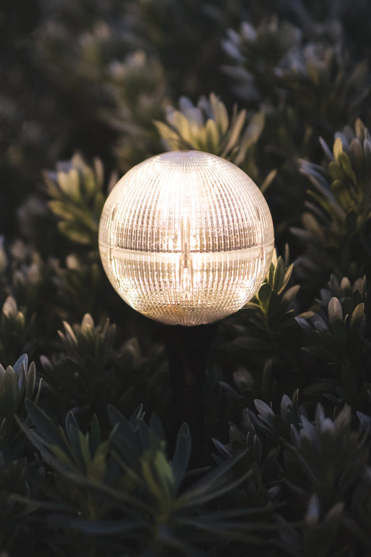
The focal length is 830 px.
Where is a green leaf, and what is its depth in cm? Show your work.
Position in the image: (181, 456)
Opposite edges: (175, 493), (186, 423)
Size in pixels = sqrt((186 - 175)**2 + (493 - 423)**2) = 71 px
Actual size ~ 4.3 cm
Depth = focal length * actual size / size in pixels = 830 * 4.3 / 71 = 50.3 cm
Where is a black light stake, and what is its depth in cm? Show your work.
Position in the image: (189, 379)
Opposite edges: (186, 327), (193, 465)
Size in pixels = sqrt((193 - 186)**2 + (465 - 327)**2) = 138 px
Actual size ~ 9.9 cm
Depth = focal length * actual size / size in pixels = 830 * 9.9 / 138 = 59.5 cm
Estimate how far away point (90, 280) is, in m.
0.753
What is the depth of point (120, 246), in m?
0.560
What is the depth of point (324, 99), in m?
0.772
